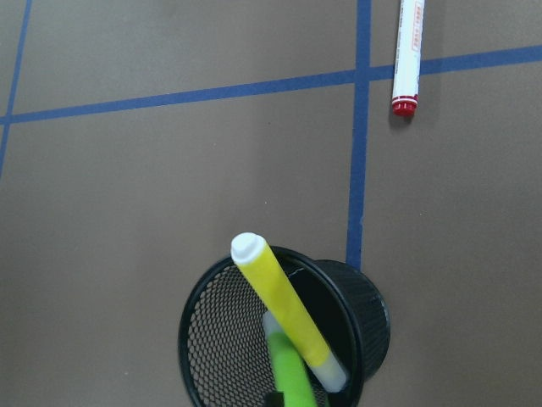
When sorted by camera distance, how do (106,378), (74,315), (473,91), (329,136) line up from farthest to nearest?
1. (74,315)
2. (106,378)
3. (329,136)
4. (473,91)

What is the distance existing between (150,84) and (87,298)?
7.99 inches

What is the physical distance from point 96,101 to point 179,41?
4.19 inches

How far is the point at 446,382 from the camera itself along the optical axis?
0.225m

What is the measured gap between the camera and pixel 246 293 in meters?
0.226

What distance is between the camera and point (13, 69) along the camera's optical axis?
0.457 meters

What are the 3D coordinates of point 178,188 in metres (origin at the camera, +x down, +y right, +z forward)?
(-0.011, -0.078, 0.328)

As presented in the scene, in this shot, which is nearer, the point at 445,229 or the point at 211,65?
the point at 445,229

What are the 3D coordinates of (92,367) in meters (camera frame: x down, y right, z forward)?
(0.143, -0.154, 0.336)

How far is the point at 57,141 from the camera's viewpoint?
1.322 ft

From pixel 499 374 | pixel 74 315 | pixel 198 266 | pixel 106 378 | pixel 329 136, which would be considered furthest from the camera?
pixel 74 315

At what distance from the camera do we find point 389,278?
0.247m

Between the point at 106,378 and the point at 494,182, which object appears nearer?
the point at 494,182

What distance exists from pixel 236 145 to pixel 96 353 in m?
0.216

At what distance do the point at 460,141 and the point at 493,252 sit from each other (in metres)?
0.070

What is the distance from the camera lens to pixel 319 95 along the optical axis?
0.941ft

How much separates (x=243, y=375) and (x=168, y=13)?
320 millimetres

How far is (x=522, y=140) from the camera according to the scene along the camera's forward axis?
8.98 inches

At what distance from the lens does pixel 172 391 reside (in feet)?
0.983

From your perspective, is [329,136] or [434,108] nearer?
[434,108]

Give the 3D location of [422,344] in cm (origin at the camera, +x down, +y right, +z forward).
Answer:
(8.5, 9.0, 23.3)

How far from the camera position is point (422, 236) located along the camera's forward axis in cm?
24.3

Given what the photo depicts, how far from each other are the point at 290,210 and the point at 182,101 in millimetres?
143
